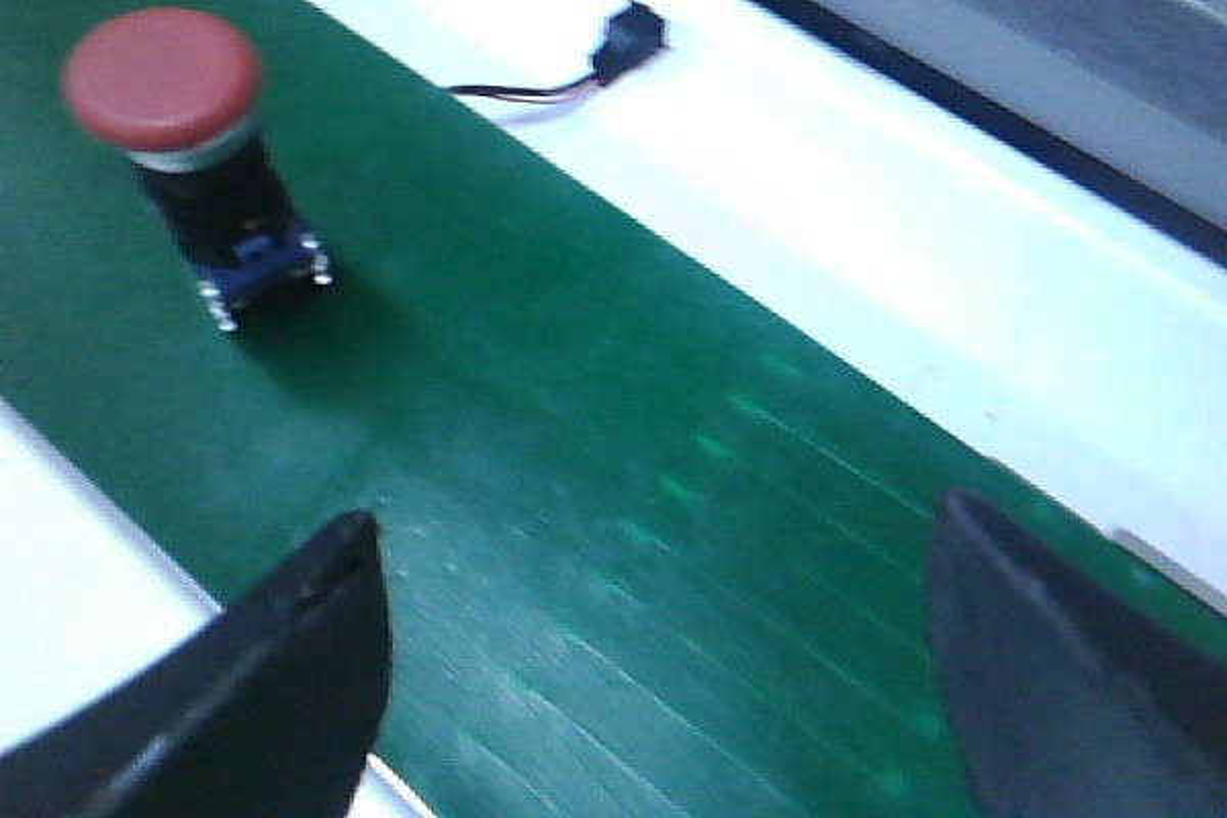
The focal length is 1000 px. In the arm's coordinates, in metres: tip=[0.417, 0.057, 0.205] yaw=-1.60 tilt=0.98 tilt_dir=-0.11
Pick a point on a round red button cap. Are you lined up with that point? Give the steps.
Round red button cap: pixel (160, 76)
Where the gripper would land if it went straight down: (613, 779)
Error right in the picture ≈ -0.093 m
Error up in the picture ≈ 0.108 m
Picture right, in the arm's axes = (cos(yaw), sin(yaw)) = (cos(-1.60), sin(-1.60)) = (-0.029, -1.000)
Picture up, in the arm's axes = (-sin(yaw), cos(yaw)) = (1.000, -0.029)
Move = error right · picture right + error up · picture up = -0.093 · (-0.029, -1.000) + 0.108 · (1.000, -0.029) = (0.111, 0.090) m
Target = tip + move = (0.417, 0.057) + (0.111, 0.090) = (0.528, 0.147) m
Distance to move = √(0.111² + 0.090²) = 0.143 m
Lined up (within 0.02 m)? 0.143 ≥ 0.02, so no
